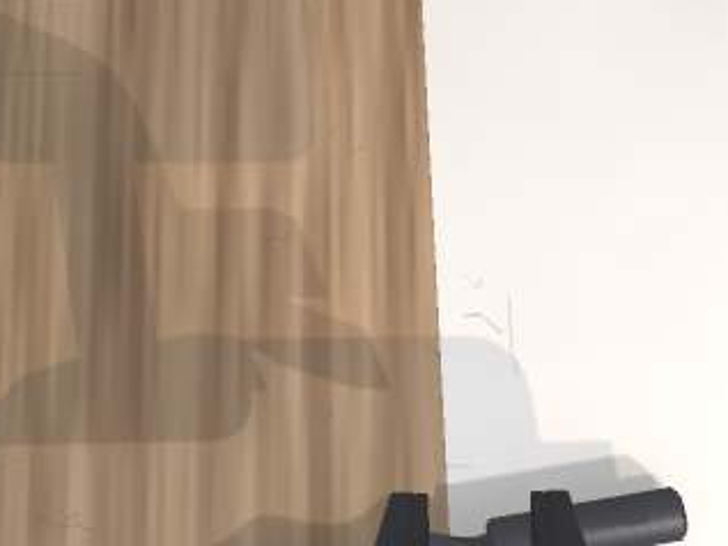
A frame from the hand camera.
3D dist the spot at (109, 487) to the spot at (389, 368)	6.6 cm
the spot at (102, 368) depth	18.8 cm
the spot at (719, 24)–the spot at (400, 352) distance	10.7 cm
